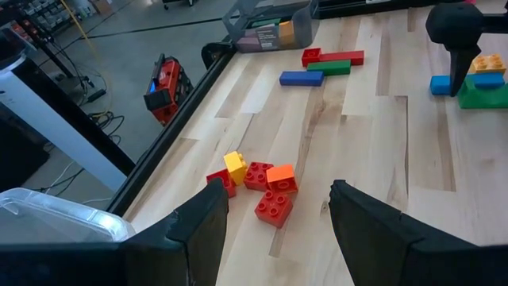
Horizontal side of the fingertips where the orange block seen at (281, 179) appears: right
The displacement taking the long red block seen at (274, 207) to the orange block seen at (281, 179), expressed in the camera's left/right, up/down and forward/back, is 0.9 cm right, 2.9 cm up and 1.5 cm forward.
